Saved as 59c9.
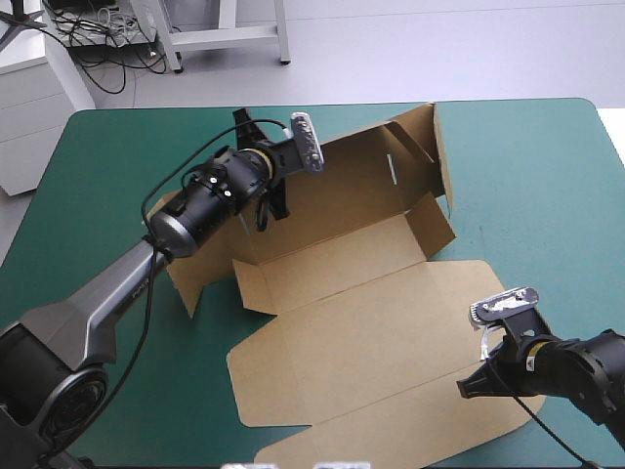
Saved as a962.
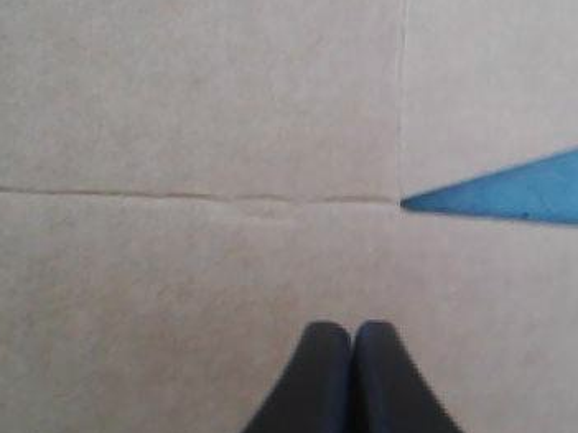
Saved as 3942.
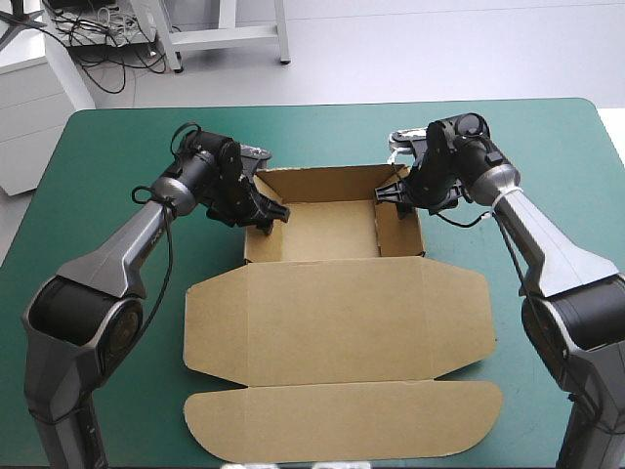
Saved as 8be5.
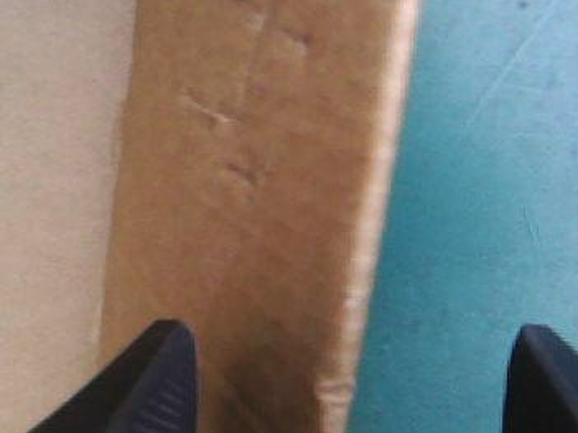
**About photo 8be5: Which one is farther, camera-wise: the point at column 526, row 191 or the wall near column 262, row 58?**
the point at column 526, row 191

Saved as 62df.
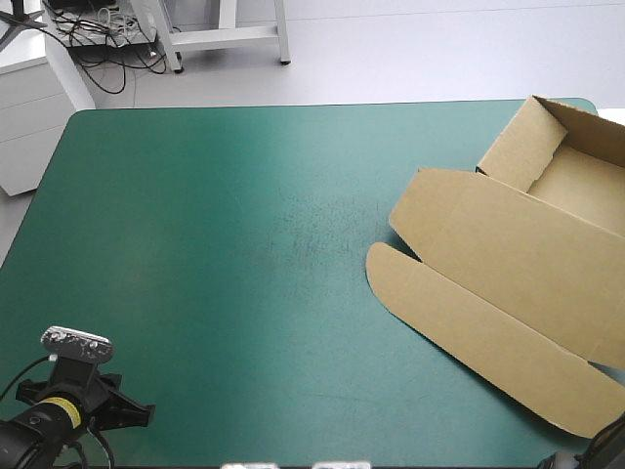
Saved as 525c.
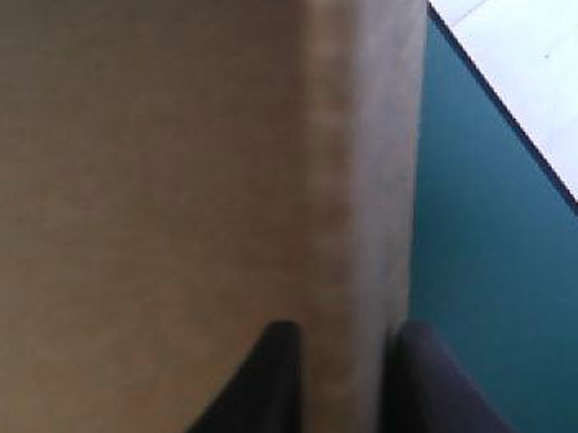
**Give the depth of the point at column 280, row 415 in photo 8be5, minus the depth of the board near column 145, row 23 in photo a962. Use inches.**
-3.0 in

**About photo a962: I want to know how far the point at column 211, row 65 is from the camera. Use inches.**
7.6 in

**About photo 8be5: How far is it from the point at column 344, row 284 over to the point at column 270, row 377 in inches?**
1.0 in

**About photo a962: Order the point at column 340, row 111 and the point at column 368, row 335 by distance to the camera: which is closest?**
the point at column 368, row 335

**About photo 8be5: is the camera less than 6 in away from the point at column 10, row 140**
no

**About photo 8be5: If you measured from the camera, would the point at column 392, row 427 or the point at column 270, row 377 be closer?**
the point at column 270, row 377

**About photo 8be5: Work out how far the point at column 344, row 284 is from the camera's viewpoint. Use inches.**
4.0 in

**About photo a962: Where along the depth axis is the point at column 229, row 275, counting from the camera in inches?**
7.7 in

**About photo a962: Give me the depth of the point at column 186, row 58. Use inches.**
7.6 in

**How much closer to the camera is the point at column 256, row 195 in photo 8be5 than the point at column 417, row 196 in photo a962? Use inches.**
2.7 in

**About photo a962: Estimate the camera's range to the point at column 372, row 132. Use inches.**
7.6 in

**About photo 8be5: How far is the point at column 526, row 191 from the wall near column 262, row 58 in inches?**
4.0 in

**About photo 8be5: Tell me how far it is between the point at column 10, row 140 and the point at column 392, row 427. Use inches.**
4.8 in

